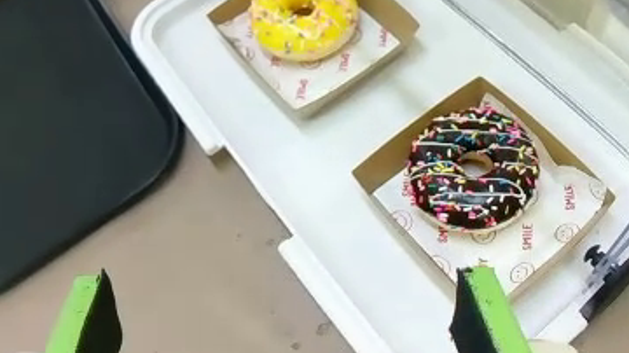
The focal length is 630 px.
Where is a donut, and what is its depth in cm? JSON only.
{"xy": [490, 140], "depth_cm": 43.2}
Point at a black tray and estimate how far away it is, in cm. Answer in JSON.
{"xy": [35, 124], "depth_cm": 55.2}
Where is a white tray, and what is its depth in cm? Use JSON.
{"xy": [388, 303], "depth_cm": 41.6}
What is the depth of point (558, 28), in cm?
33.1
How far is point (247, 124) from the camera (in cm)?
51.2
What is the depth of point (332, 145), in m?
0.49
